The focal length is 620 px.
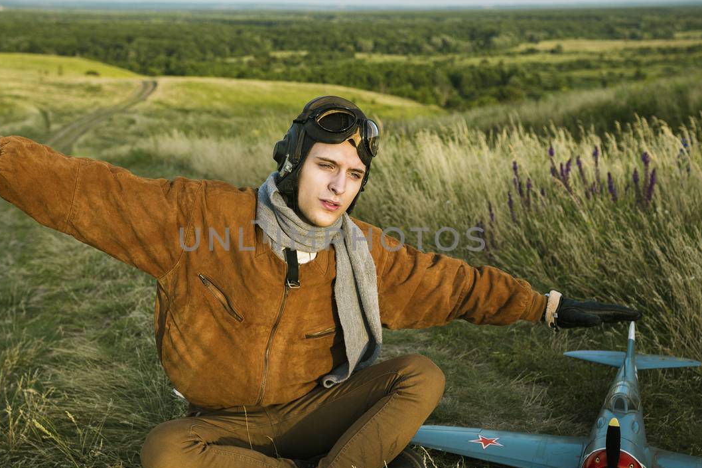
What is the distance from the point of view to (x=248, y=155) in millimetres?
10893

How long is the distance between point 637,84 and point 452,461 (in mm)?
17791

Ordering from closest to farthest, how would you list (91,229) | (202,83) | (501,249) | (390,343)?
(91,229) < (390,343) < (501,249) < (202,83)

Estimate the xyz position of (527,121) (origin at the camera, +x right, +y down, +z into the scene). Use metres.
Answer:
(4.26, -2.74, 15.25)

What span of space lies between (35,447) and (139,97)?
31015 mm

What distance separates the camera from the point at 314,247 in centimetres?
257

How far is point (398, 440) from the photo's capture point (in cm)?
264

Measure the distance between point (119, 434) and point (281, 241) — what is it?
1.73 m

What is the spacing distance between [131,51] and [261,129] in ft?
205

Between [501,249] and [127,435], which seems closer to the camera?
[127,435]

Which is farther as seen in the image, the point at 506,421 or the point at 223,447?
the point at 506,421

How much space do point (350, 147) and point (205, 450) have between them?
4.44 feet

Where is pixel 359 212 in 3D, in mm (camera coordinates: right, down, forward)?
(94, -266, 7528)

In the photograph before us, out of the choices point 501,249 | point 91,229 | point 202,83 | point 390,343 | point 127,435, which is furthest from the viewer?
point 202,83

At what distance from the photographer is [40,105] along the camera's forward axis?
1143 inches

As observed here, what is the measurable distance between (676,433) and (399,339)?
2.01m

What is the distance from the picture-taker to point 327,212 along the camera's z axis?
99.7 inches

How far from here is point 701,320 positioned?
4000 millimetres

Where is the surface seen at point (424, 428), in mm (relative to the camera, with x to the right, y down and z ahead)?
(386, 1032, 3309)

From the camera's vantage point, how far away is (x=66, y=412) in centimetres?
339

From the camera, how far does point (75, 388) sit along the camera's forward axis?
383cm

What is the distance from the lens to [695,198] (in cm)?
534

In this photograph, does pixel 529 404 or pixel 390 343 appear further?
pixel 390 343
